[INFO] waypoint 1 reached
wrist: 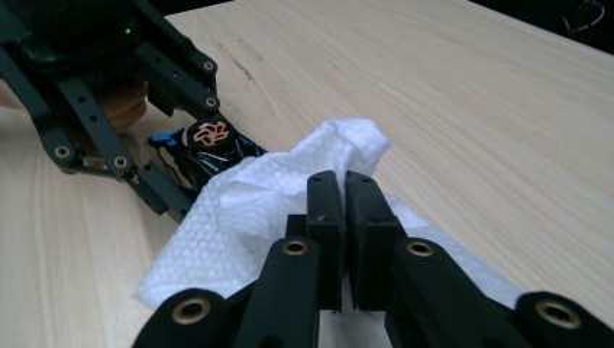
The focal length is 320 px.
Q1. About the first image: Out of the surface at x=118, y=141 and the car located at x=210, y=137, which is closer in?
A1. the surface at x=118, y=141

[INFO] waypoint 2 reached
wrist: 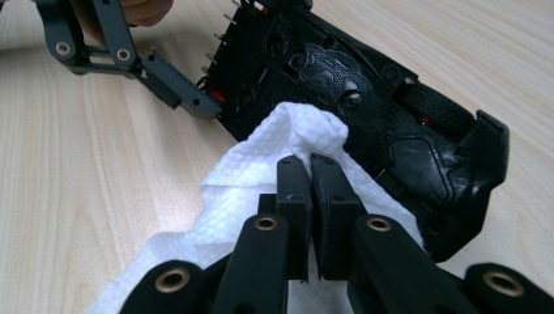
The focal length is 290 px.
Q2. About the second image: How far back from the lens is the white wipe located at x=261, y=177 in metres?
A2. The camera is 0.093 metres from the white wipe located at x=261, y=177.

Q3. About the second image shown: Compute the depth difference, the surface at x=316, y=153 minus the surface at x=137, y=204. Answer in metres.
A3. About -0.054 metres.

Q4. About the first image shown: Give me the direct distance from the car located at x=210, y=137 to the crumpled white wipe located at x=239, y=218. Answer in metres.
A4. Estimated: 0.079 metres.

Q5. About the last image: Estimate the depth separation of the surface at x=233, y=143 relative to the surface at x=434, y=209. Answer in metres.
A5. 0.072 metres.

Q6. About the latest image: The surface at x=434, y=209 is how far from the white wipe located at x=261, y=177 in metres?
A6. I get 0.057 metres.

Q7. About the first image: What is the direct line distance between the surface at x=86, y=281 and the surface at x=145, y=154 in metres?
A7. Around 0.097 metres.

